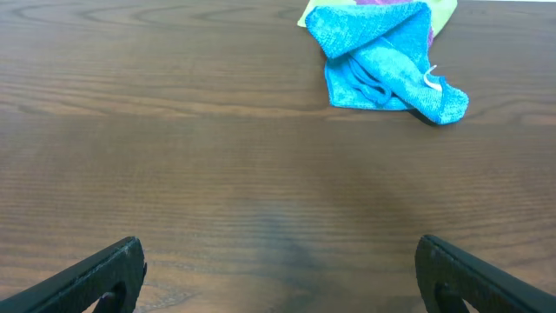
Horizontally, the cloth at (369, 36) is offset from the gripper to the right.
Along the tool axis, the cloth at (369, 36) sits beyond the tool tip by 278 millimetres.
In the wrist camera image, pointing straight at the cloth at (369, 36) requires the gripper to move up.
